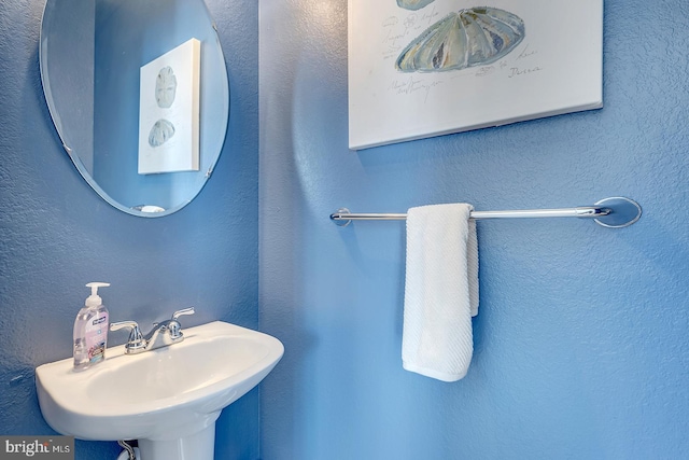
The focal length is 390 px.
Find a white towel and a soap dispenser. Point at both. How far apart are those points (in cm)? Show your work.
White towel: at (440, 292), depth ≈ 82.6 cm
Soap dispenser: at (90, 330), depth ≈ 84.6 cm
Offset across the image ≈ 75.4 cm
Depth offset = 84.6 - 82.6 = 2.0 cm
Total distance = sqrt(offset across the image^2 + depth offset^2) = sqrt(75.4^2 + 2.0^2) = 75.4 cm
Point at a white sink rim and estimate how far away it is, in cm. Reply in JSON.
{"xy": [152, 412], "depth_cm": 69.6}
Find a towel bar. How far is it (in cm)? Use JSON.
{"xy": [598, 211], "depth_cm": 69.9}
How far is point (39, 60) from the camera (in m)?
0.84
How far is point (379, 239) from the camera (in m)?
1.03
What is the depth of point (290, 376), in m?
1.23
